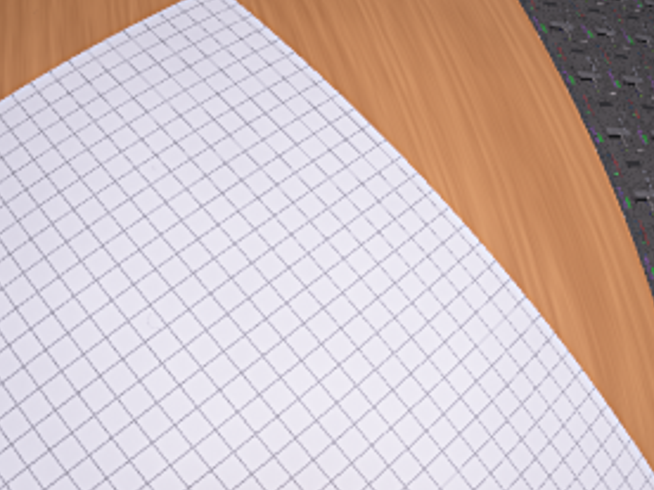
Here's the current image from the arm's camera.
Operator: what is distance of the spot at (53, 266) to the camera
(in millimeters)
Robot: It's 240 mm away.
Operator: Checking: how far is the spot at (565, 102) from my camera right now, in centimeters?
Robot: I'd estimate 35.8 cm.
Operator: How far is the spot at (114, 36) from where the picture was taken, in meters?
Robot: 0.298 m, roughly.
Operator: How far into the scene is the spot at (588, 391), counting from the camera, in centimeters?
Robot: It's about 27.8 cm away.
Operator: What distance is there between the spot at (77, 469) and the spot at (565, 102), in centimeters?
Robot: Straight line: 33.7 cm.
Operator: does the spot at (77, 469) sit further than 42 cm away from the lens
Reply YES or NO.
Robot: NO
